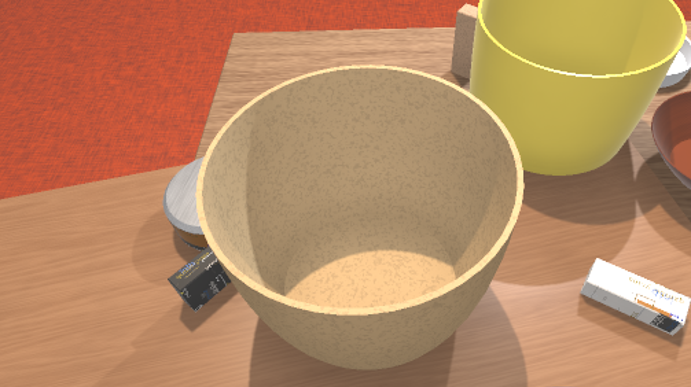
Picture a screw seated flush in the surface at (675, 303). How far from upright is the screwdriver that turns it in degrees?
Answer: 0
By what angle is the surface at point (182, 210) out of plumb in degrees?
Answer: 90
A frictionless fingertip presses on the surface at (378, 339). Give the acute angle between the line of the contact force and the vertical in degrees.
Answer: 87
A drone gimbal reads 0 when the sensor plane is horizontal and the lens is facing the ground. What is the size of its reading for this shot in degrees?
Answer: 39
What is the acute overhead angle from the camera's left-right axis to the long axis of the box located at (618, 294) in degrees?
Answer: 34
